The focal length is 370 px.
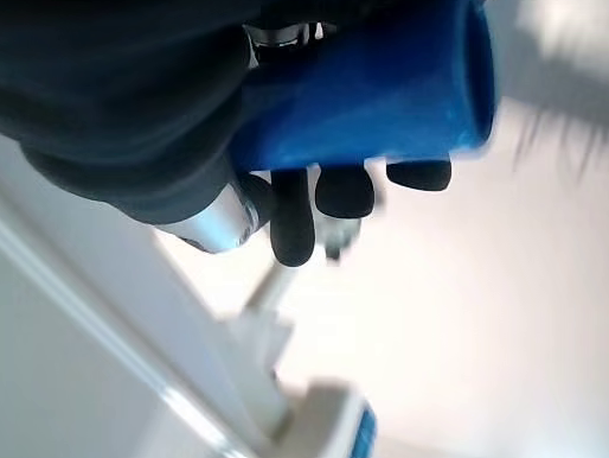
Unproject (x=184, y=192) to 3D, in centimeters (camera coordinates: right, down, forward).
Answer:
(-2.4, -0.7, 7.3)

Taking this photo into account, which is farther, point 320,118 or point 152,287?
point 152,287

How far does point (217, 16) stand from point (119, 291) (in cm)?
14.6

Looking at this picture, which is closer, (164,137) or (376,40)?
(164,137)

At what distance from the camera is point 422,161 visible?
0.132m

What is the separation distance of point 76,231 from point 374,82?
0.130 m

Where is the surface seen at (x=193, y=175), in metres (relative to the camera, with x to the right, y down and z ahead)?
(-0.020, -0.010, 0.068)

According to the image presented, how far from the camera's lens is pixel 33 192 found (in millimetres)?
133

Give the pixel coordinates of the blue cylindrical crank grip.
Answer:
[372, 91]

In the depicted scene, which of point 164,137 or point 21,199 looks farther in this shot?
point 21,199

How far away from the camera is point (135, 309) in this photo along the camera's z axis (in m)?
0.170

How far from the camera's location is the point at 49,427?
0.490 feet

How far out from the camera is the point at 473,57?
0.252 ft

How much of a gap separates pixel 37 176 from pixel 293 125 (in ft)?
0.325

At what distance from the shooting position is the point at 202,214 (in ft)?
0.293

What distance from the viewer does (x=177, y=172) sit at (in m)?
0.065

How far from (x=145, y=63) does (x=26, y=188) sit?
11.3 centimetres

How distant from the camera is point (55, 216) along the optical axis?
0.460 feet
